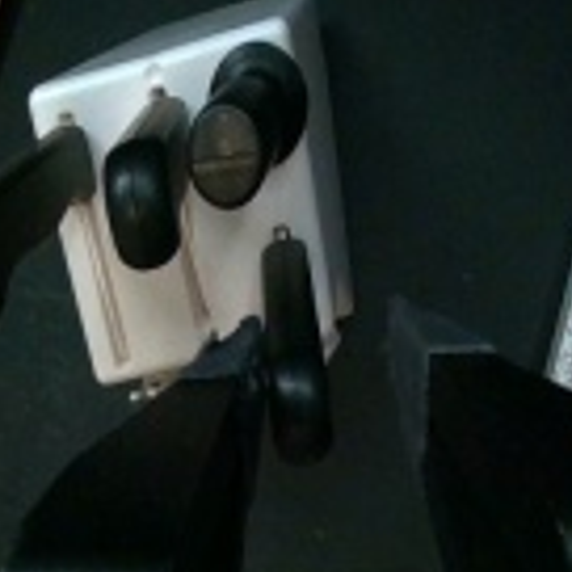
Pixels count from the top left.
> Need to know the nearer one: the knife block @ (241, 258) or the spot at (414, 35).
The knife block @ (241, 258) is closer.
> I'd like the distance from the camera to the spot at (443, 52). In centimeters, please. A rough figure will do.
The spot at (443, 52) sits about 31 centimeters away.
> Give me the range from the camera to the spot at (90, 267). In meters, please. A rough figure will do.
It's roughly 0.18 meters from the lens.
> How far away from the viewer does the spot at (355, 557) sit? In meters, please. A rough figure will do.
Looks like 0.28 meters.
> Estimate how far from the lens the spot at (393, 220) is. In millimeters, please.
297 millimeters.
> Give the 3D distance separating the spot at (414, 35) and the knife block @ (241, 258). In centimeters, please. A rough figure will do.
I'd say 17 centimeters.
